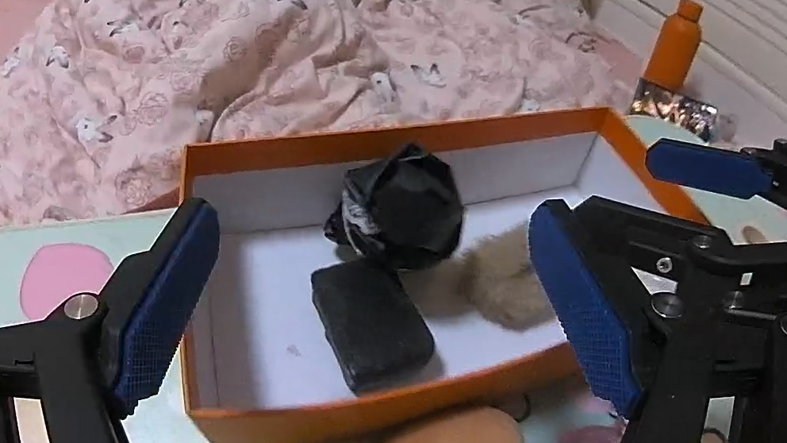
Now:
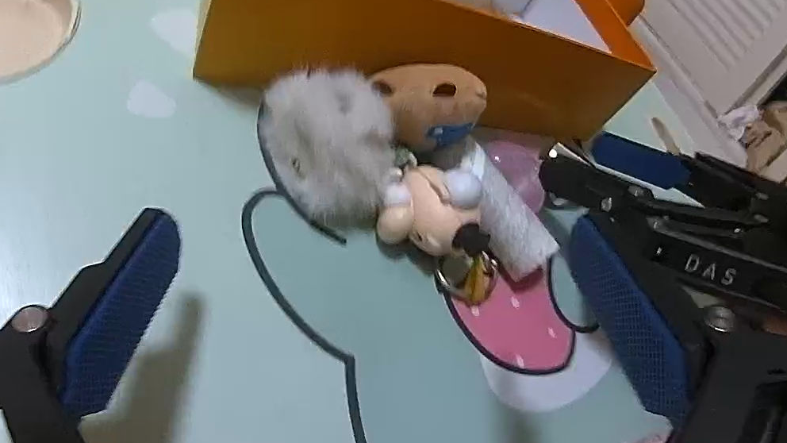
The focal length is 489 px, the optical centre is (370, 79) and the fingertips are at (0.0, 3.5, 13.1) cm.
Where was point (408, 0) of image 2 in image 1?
[408, 393]
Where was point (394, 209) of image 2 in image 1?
out of view
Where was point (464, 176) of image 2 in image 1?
out of view
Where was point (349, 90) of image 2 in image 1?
out of view
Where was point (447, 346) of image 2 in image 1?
out of view
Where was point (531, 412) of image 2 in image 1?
out of view
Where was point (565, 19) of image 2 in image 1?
[619, 184]
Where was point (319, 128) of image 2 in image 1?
out of view
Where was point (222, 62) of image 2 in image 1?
out of view
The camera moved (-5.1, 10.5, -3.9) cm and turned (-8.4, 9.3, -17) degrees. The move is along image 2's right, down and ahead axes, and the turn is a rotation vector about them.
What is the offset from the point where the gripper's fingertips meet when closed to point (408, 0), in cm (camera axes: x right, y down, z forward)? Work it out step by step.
Match in image 1: (408, 393)
Lens distortion: too large to triangulate
Depth by eye ≈ 18.1 cm
Right of the camera = (x − centre x) × depth / focal length = (408 − 370) × 18.1 / 489 = 1.4 cm
Down from the camera = (y − centre y) × depth / focal length = (0 − 79) × 18.1 / 489 = -2.9 cm
Offset = (right, down, depth) − fingertips = (1.4, -2.9, 18.1) − (0.0, 3.5, 13.1) = (1.4, -6.4, 5.0) cm
Would the fingertips close on that exact spot? no
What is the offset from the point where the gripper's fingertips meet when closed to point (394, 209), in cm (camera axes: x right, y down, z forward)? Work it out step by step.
Match in image 1: out of view, so can't triangulate
Depth by eye ≈ 16.6 cm
Right of the camera = (x − centre x) × depth / focal length = (394 − 370) × 16.6 / 489 = 0.8 cm
Down from the camera = (y − centre y) × depth / focal length = (209 − 79) × 16.6 / 489 = 4.4 cm
Offset = (right, down, depth) − fingertips = (0.8, 4.4, 16.6) − (0.0, 3.5, 13.1) = (0.8, 0.9, 3.5) cm
Would the fingertips close on that exact spot? no
